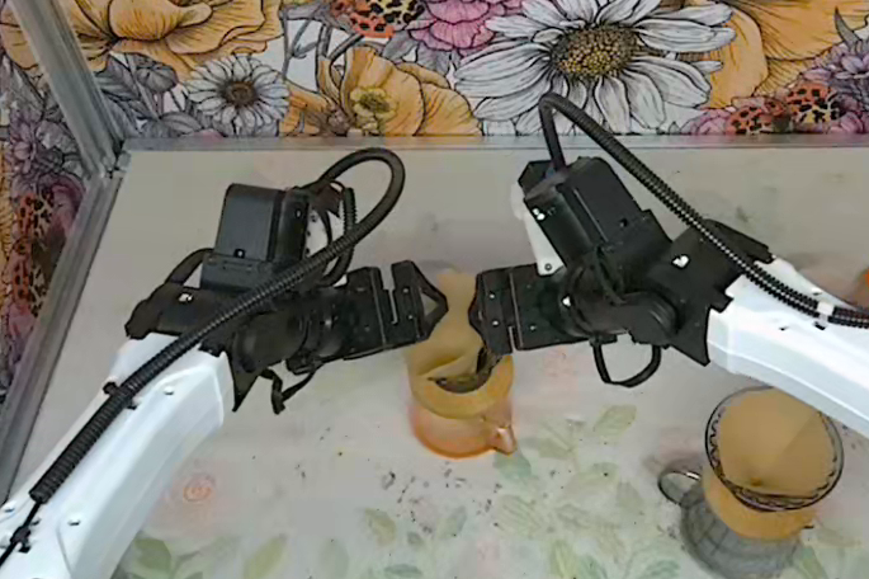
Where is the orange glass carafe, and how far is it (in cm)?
(454, 437), 97.3 cm
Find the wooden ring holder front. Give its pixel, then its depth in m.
(731, 514), 0.808 m
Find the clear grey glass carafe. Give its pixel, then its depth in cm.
(679, 474), 86.9 cm
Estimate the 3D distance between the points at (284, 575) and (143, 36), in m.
0.661
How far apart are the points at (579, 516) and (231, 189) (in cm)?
47.2
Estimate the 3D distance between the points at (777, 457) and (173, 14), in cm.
83.7
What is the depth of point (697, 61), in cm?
119.9
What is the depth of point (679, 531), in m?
0.904
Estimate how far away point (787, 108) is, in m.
1.263
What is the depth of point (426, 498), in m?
0.934
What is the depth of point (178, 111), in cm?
125.6
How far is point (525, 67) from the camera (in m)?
1.202
